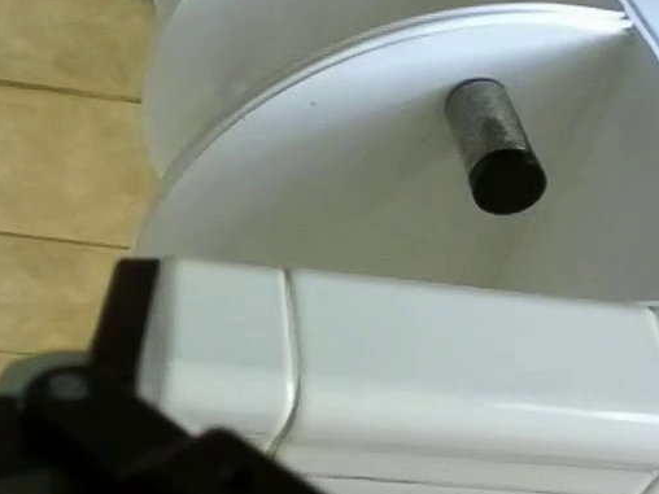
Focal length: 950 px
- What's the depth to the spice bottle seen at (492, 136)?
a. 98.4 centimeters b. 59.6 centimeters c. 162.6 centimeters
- b
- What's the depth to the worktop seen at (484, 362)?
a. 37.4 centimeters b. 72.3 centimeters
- a
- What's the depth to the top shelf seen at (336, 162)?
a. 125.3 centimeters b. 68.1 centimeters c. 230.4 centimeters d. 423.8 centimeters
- b
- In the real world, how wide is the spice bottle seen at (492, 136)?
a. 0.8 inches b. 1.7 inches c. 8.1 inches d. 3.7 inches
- b
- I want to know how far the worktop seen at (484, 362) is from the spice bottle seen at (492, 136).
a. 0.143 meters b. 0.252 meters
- b
